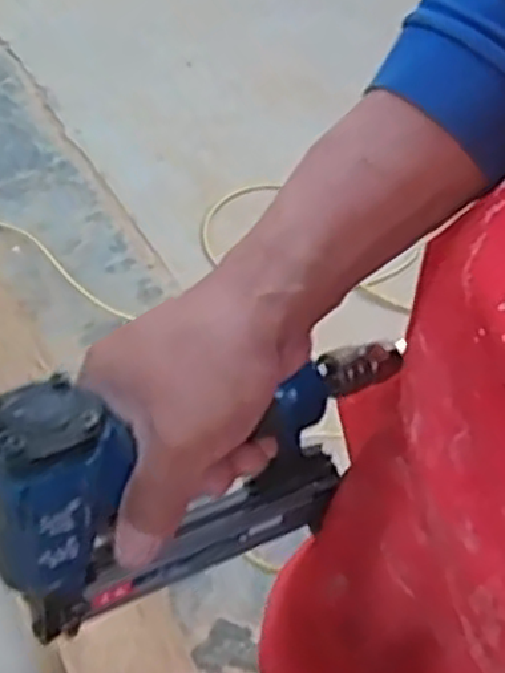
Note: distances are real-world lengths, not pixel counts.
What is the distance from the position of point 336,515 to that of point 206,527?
7.2 centimetres

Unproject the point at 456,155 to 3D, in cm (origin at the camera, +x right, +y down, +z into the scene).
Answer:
(9.3, -8.3, 39.3)

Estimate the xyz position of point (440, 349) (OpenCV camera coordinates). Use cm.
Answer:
(8.5, 0.4, 41.0)

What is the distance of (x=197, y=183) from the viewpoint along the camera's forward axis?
2142mm

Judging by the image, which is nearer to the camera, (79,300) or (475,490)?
(475,490)

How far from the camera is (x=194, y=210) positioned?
6.854 ft

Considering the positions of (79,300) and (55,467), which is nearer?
(55,467)

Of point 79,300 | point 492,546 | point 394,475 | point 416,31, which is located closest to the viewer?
point 492,546

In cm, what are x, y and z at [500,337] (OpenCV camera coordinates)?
(8.8, -0.1, 31.8)

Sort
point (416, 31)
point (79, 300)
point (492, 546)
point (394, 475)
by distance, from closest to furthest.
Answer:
point (492, 546), point (416, 31), point (394, 475), point (79, 300)

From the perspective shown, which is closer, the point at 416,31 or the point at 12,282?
the point at 416,31

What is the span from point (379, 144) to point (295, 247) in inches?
2.43

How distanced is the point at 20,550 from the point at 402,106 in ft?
0.842

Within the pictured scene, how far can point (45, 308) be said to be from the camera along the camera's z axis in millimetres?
1892

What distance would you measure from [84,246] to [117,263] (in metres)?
0.095

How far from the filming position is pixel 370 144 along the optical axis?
39.6cm

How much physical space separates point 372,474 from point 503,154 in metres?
0.182

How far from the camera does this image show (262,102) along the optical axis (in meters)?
2.398

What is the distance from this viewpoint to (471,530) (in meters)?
0.376

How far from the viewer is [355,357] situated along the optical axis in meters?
0.484

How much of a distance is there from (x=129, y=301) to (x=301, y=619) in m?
1.436

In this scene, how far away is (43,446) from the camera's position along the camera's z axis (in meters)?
0.372

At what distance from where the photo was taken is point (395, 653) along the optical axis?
494mm
